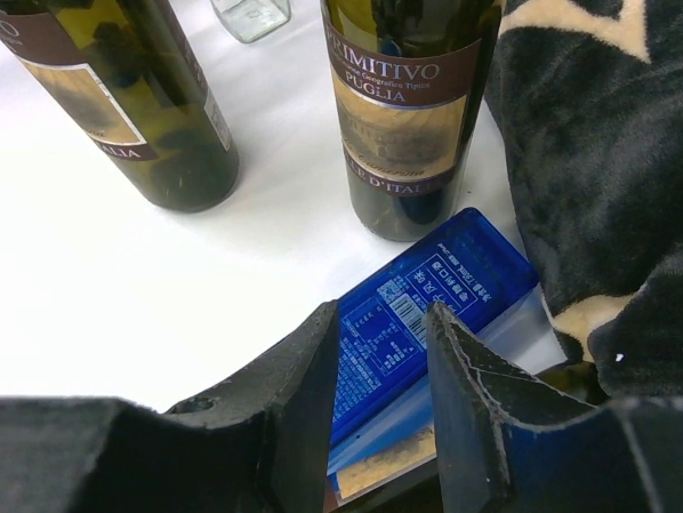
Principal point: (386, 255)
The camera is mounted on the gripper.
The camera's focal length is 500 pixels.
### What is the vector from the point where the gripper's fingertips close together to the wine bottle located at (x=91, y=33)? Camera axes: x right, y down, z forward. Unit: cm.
(-12.5, -11.2, 6.0)

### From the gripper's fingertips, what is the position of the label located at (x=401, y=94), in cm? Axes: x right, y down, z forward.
(0.7, -8.2, 5.1)

